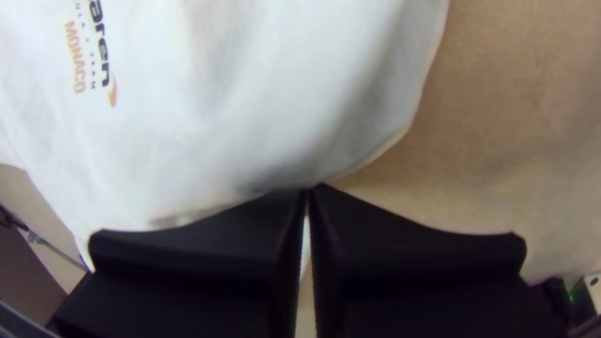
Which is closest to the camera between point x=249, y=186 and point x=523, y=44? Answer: point x=523, y=44
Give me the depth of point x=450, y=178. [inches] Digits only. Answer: 4.3
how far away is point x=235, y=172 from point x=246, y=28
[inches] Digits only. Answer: 1.9
